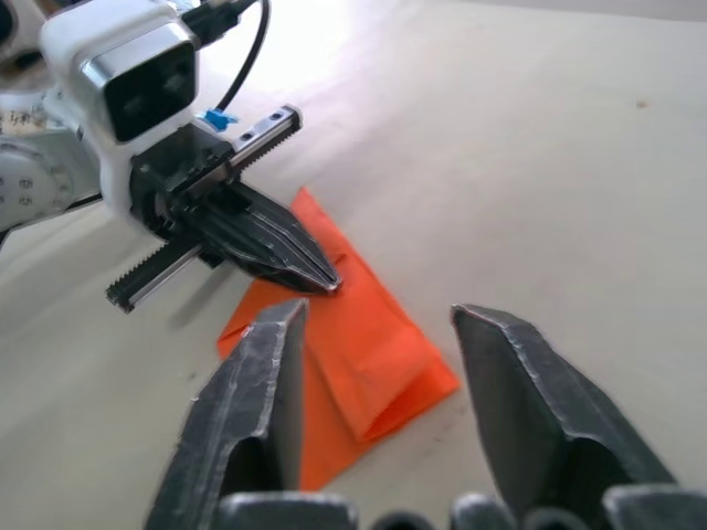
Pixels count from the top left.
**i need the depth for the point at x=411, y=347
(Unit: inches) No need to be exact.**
6 in

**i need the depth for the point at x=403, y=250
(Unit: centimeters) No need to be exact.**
19 cm

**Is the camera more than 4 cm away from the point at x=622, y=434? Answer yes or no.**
yes

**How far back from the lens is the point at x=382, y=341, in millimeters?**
162 mm

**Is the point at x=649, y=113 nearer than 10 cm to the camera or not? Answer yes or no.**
no

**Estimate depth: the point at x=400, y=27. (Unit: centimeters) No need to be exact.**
31 cm

